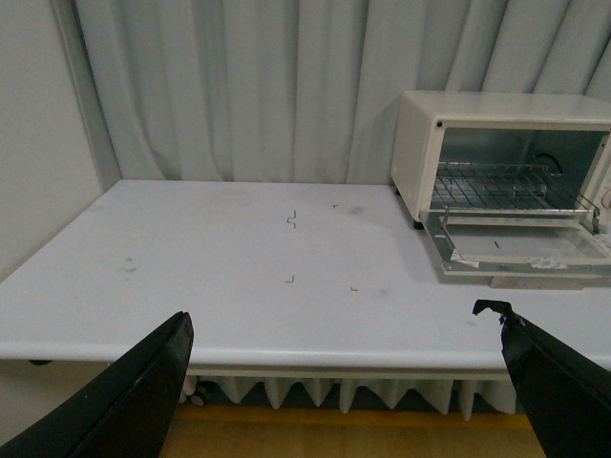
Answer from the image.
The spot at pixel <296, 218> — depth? 0.706m
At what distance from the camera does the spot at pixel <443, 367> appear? 0.419m
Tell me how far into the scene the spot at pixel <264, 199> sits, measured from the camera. 0.772m
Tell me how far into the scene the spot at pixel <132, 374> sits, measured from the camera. 0.075m
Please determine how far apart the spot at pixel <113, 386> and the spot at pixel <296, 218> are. 0.636m
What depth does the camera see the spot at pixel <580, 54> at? 0.653m
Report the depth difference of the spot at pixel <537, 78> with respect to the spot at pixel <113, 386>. 0.612m
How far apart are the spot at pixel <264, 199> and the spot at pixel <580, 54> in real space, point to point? 0.619m
